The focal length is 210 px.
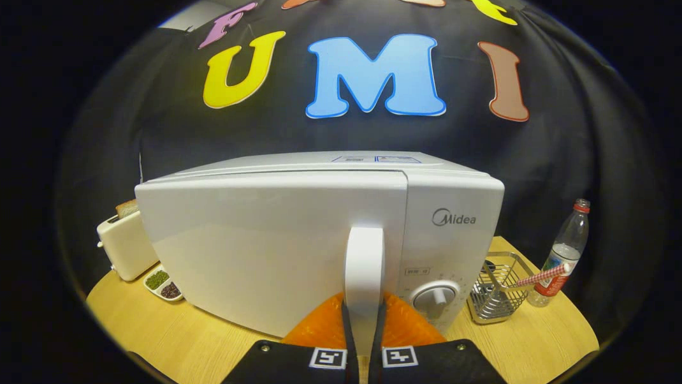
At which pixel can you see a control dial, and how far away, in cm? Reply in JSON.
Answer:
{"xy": [435, 298], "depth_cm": 12.7}

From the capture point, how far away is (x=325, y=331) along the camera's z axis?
0.266 ft

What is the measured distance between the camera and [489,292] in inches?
8.09

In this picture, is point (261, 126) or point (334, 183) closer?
point (334, 183)

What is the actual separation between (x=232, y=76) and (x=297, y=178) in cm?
65.4

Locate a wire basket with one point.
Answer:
[497, 287]

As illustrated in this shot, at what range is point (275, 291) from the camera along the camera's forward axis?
0.491 feet

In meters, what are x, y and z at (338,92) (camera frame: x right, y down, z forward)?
(-0.013, -0.291, 0.475)

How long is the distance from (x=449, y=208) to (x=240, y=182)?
135 mm

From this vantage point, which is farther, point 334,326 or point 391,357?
point 334,326

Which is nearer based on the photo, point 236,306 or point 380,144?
point 236,306

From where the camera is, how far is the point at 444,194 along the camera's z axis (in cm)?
11.2

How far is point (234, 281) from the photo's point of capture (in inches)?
6.19

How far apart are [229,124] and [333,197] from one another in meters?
0.59

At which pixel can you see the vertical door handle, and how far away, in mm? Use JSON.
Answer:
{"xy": [364, 274], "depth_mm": 104}

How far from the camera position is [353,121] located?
1.601ft

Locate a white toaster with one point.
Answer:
(123, 242)

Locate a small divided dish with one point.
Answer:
(164,285)

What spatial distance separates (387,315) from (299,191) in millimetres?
97

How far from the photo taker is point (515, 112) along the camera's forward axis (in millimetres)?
354

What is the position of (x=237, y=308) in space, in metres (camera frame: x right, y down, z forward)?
(-0.119, 0.140, 0.174)

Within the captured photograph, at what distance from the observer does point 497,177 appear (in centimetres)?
41.2

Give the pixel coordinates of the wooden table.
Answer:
[160, 338]
